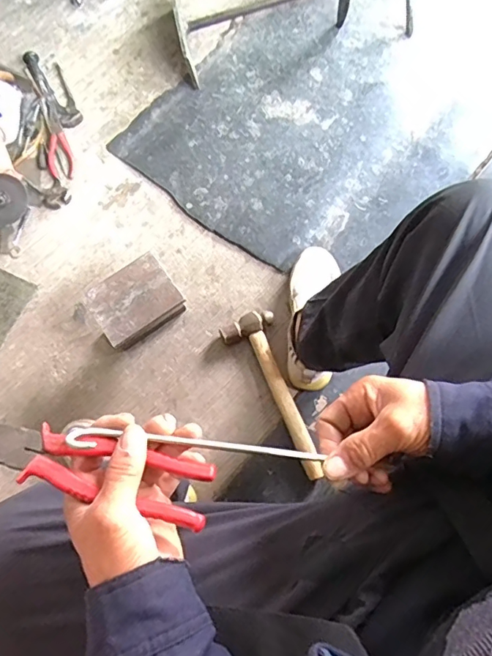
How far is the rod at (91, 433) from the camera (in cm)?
35.9
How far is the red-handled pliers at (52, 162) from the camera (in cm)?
98.7
